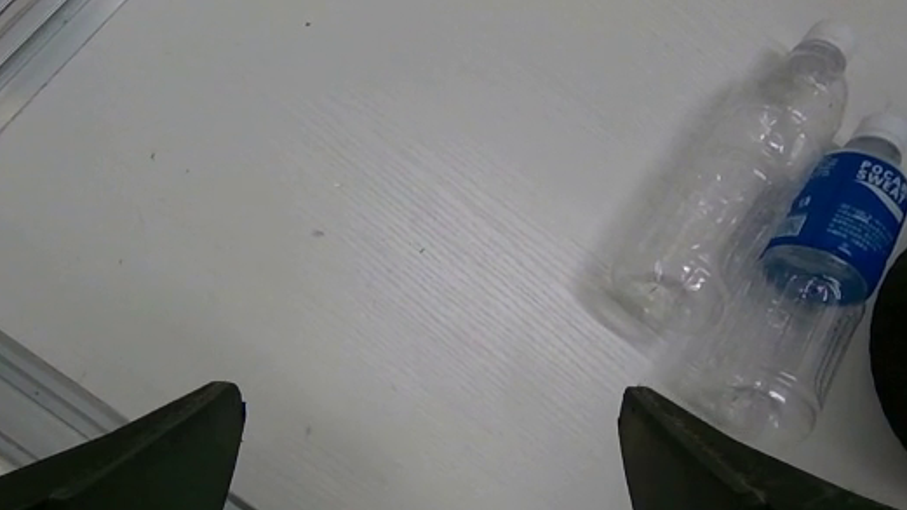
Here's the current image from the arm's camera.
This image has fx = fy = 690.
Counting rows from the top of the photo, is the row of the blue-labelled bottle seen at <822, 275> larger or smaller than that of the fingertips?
smaller

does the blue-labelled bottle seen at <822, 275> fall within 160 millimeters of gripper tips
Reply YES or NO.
NO

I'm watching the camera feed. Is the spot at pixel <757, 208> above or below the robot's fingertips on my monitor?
above

